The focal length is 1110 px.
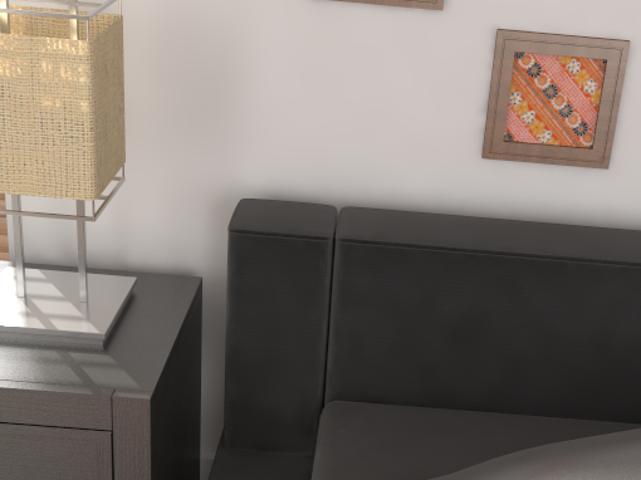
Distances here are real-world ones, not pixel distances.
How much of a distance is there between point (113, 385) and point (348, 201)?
1.70ft

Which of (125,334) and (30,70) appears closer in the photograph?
(30,70)

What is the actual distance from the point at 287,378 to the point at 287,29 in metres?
0.53

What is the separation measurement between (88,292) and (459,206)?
23.2 inches

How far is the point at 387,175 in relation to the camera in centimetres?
177

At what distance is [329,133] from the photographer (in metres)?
1.76

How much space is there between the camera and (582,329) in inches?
64.6

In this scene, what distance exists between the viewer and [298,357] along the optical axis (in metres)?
1.69

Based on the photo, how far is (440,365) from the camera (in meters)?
1.68

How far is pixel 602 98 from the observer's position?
5.56 feet

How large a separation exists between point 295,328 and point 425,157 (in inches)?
13.5

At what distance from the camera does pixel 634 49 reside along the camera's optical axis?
5.49 feet

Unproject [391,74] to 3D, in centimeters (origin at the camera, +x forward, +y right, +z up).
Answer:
(172, 11, 25)

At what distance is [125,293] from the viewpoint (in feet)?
5.55

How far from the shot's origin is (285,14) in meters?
1.70

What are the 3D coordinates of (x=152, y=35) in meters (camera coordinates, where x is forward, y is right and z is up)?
(1.72, -0.25, 0.31)

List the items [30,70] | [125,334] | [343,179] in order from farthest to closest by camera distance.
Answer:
[343,179] → [125,334] → [30,70]

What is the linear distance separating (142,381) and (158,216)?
41 cm

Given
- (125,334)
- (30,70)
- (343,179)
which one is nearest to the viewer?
(30,70)

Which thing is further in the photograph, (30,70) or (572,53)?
(572,53)

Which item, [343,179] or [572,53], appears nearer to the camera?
[572,53]

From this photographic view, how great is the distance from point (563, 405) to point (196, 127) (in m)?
0.72

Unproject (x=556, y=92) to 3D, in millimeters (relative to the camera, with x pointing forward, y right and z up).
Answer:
(1704, 361, 226)
